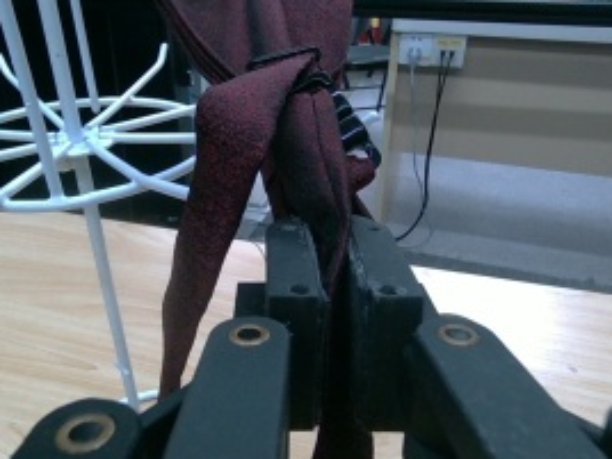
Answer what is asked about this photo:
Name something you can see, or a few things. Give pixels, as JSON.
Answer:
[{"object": "dark red tie", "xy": [259, 106]}]

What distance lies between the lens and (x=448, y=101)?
1425mm

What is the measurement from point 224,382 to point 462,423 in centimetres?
2.9

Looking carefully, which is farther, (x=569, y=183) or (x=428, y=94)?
(x=569, y=183)

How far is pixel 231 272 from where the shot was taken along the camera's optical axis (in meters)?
0.443

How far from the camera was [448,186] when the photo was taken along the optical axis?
6.702 feet

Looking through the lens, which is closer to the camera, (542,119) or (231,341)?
(231,341)

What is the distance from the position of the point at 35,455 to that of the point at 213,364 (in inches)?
0.88

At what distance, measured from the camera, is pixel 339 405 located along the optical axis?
9.3 cm

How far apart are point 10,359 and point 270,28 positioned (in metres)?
0.348

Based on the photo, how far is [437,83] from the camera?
1.405 meters

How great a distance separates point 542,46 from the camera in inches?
50.88

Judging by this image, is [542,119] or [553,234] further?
[553,234]

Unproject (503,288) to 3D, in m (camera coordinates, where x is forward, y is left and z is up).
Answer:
(0.429, -0.168, -0.051)

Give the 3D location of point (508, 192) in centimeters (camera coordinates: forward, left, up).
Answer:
(198.9, -79.4, 14.4)

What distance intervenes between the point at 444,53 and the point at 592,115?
42.2cm

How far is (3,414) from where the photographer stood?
0.313 m

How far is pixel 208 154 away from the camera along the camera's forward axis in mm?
91
